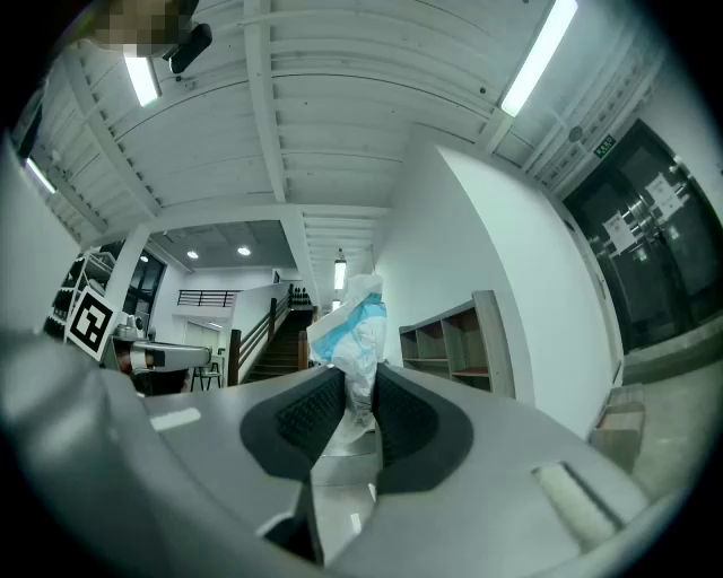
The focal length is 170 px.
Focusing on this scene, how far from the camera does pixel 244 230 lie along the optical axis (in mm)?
6256

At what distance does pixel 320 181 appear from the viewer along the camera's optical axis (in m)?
1.709

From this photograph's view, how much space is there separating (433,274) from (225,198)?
2.432m

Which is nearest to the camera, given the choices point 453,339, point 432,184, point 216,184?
point 453,339

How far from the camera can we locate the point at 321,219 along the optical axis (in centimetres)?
227.4

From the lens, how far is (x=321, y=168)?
1.572 m

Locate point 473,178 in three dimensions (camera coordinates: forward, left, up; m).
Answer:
(0.858, -0.708, 0.667)

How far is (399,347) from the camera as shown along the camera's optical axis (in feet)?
5.708

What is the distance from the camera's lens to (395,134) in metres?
1.274

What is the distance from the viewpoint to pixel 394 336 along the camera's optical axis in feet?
6.158

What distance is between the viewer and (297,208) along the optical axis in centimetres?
176.6

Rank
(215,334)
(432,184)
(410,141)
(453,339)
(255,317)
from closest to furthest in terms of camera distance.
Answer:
1. (453,339)
2. (432,184)
3. (410,141)
4. (255,317)
5. (215,334)

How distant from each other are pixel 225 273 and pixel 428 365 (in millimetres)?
9426

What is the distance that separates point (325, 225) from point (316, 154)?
42.01 inches

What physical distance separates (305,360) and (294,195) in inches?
102.10

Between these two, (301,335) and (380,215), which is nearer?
(380,215)

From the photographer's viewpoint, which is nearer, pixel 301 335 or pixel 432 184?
pixel 432 184

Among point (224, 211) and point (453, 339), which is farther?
point (224, 211)

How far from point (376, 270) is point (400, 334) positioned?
4.602ft

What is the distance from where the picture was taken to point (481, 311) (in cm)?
59.3

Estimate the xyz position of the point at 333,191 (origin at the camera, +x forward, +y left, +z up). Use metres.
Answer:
(1.861, 0.325, 1.106)

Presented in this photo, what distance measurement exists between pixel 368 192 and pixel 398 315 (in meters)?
1.483

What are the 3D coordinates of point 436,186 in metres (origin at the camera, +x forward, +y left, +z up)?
(1.025, -0.518, 0.674)
